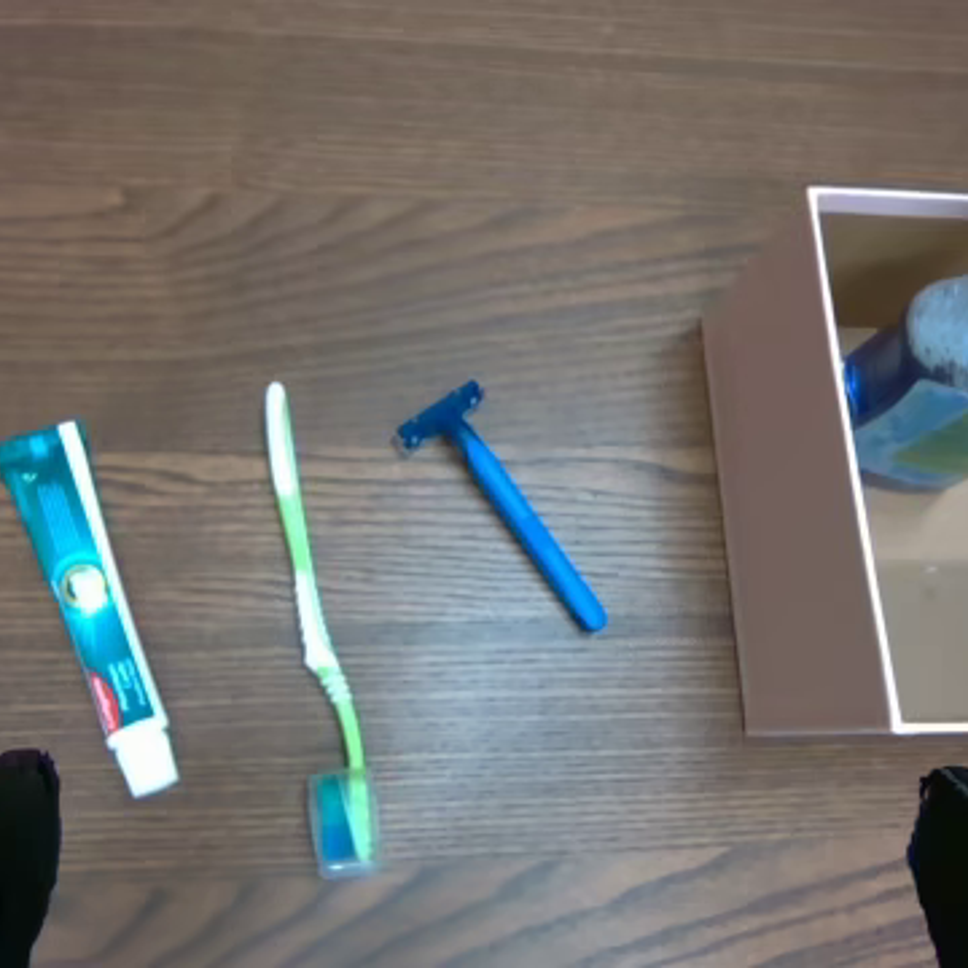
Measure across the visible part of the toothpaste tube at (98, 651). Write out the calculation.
Physical span ≈ 14.4 cm
Edge pixels: (35, 434), (141, 795)
Apparent span = √((141 − 35)² + (795 − 434)²) = 376 px
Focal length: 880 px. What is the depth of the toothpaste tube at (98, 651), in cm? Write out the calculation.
Distance from the camera = focal length × physical span ÷ apparent span = 880 × 14.4 ÷ 376 = 33.7 cm
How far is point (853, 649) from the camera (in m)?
0.27
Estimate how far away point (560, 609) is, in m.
0.35
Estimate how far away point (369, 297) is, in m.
0.38
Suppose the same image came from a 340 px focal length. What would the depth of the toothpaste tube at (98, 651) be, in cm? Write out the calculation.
Distance from the camera = focal length × physical span ÷ apparent span = 340 × 14.4 ÷ 376 = 13.0 cm
